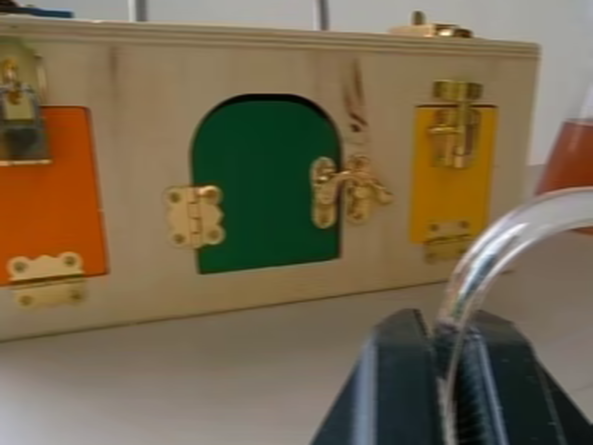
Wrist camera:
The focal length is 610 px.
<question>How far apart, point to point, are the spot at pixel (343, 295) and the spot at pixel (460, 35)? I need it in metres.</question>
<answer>0.143</answer>
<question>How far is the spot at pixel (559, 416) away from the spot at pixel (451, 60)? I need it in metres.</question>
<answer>0.254</answer>
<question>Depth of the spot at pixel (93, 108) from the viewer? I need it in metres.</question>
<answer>0.252</answer>
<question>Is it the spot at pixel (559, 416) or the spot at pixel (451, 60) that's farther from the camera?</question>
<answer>spot at pixel (451, 60)</answer>
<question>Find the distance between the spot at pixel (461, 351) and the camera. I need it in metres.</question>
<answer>0.080</answer>
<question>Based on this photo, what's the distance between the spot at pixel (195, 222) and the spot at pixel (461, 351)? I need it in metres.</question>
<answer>0.207</answer>
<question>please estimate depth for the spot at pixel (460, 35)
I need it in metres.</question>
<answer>0.304</answer>
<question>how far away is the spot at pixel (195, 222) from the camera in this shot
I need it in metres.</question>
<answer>0.275</answer>
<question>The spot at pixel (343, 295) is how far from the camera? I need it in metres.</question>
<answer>0.311</answer>
